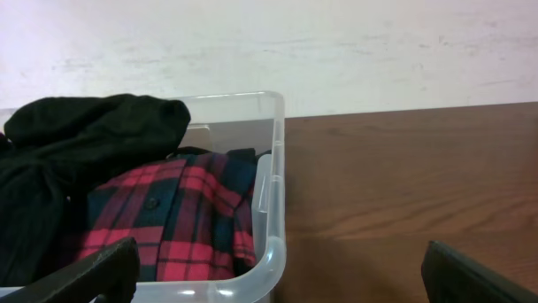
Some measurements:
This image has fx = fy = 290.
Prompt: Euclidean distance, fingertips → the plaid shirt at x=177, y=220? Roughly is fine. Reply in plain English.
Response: Close to 14 cm.

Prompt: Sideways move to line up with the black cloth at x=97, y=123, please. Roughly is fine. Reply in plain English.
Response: Estimate: 20 cm to the left.

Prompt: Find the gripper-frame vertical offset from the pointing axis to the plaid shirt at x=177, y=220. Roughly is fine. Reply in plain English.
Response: Go 6 cm down.

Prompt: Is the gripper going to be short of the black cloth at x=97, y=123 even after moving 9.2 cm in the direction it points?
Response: yep

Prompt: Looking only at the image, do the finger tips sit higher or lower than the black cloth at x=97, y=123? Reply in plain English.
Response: The finger tips are lower in the image.

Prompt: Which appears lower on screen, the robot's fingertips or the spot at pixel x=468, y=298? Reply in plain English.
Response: The spot at pixel x=468, y=298 is lower in the picture.

